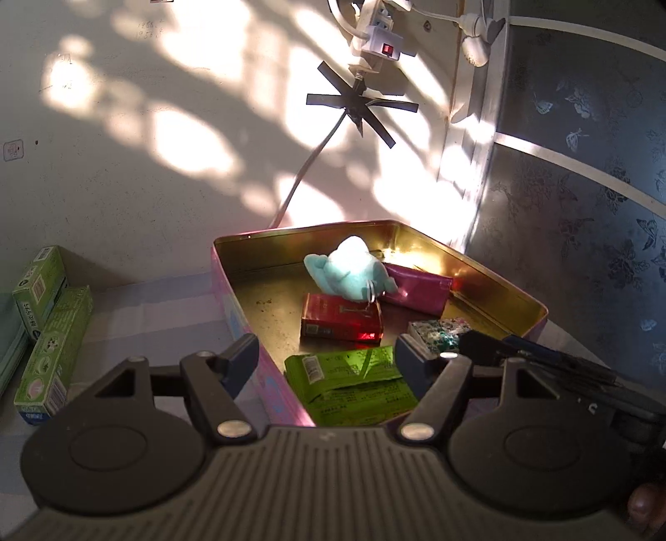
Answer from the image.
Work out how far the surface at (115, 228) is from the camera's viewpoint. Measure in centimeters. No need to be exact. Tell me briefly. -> The distance from the camera to the surface at (115, 228) is 34 cm.
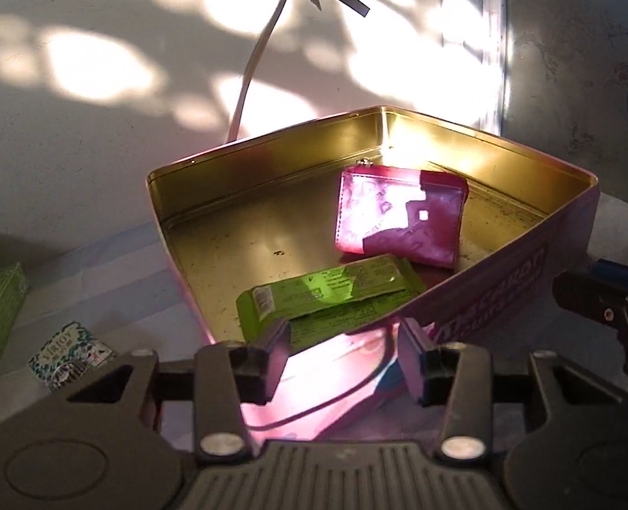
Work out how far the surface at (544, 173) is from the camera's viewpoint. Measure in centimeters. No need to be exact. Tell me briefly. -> The distance from the camera to the surface at (544, 173) is 32 cm.
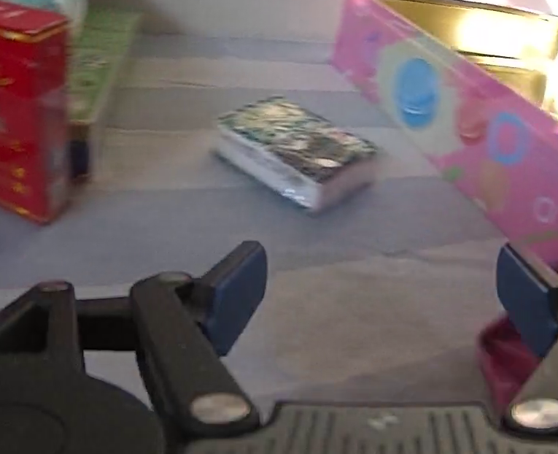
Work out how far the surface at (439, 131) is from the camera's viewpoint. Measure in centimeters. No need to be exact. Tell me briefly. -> The distance from the camera to the surface at (439, 131) is 33 cm.
